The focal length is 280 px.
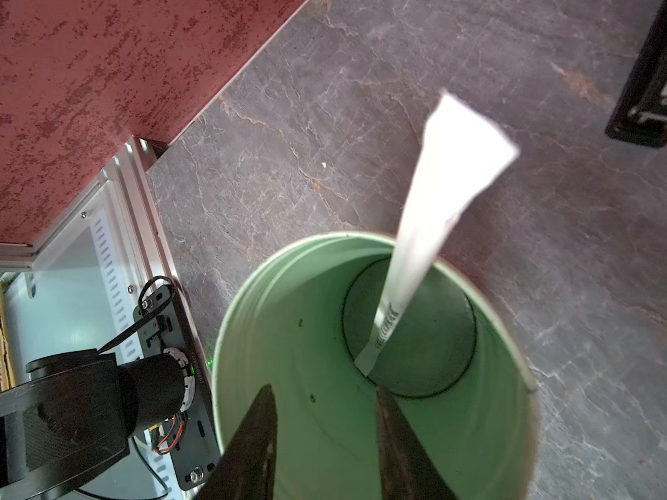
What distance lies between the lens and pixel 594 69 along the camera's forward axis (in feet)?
0.651

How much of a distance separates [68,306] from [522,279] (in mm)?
576

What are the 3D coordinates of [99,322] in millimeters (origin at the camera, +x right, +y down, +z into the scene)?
(-325, 94, 383)

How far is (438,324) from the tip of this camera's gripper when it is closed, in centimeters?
15.1

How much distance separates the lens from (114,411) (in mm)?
218

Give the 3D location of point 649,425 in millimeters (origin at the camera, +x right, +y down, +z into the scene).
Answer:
(192, 99, 177)

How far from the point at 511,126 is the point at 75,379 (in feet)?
1.223

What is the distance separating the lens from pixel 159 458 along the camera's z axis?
0.320 meters

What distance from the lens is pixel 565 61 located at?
0.205 m

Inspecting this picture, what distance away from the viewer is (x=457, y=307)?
0.717 ft

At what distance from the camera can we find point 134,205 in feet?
1.232

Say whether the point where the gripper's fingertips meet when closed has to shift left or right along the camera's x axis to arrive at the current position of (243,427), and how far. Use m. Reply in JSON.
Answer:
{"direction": "left", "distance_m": 0.024}

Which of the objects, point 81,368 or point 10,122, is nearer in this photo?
point 81,368

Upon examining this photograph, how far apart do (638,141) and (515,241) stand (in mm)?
91

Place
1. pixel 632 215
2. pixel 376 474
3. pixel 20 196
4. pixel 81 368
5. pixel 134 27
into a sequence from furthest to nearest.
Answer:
pixel 20 196
pixel 134 27
pixel 81 368
pixel 632 215
pixel 376 474

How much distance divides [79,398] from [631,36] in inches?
17.90

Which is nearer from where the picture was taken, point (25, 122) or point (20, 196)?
point (25, 122)

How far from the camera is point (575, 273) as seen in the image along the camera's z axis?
0.641 ft

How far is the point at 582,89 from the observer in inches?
7.89

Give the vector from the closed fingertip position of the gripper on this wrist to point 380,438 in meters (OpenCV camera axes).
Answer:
(0.016, 0.004, -0.010)

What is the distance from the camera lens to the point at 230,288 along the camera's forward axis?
0.304 meters

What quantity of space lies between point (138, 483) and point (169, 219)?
0.294 metres

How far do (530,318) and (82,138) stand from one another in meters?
0.526

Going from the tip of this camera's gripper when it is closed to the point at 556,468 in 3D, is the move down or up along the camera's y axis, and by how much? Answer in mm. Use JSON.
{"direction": "down", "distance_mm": 86}

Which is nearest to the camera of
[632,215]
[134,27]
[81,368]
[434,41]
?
[632,215]

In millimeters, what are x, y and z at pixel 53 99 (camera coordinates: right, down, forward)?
(-315, -158, 305)

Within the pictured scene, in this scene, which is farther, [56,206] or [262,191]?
[56,206]
